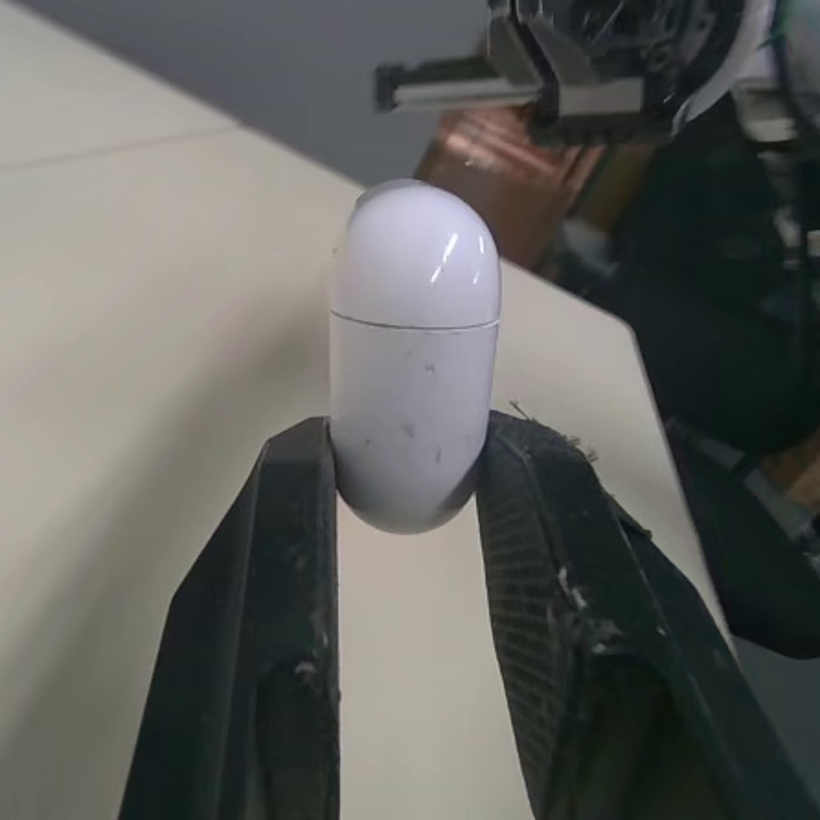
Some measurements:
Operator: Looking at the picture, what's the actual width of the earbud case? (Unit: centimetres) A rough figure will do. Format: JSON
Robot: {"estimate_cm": 2}
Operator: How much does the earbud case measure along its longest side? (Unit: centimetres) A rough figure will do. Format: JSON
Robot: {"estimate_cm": 4}
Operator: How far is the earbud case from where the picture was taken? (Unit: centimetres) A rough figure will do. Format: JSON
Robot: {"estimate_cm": 8}
